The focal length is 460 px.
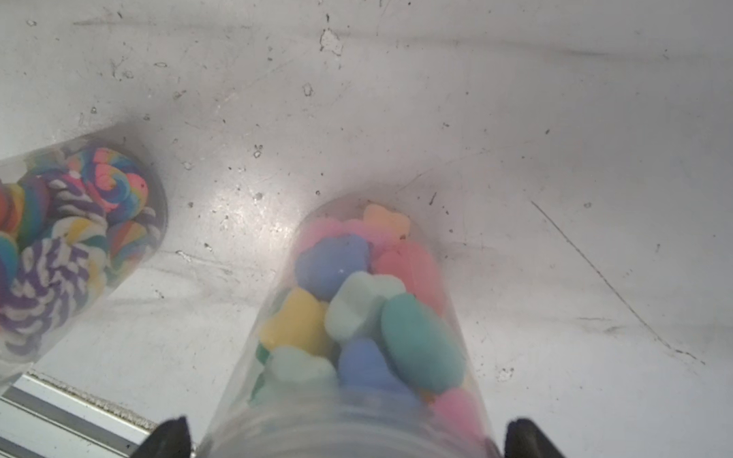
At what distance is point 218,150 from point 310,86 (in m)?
0.044

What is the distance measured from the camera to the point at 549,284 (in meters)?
0.192

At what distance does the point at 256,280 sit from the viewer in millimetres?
194

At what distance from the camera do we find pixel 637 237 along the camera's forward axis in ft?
0.606

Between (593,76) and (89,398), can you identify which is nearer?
(593,76)

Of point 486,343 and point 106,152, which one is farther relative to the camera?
point 486,343

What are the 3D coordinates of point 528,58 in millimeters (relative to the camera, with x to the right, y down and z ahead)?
(58, -58, 164)

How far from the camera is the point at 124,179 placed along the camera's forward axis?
161 millimetres

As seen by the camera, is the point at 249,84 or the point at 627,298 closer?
the point at 249,84

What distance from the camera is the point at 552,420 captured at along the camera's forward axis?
0.213 m

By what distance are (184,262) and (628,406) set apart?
0.199 metres

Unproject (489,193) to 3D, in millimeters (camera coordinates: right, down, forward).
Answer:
(47, -14, 180)

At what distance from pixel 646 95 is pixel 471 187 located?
69 mm

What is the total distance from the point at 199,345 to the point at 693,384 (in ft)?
0.694

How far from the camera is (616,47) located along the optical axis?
0.162 meters

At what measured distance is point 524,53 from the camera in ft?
0.534

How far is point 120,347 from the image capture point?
207mm
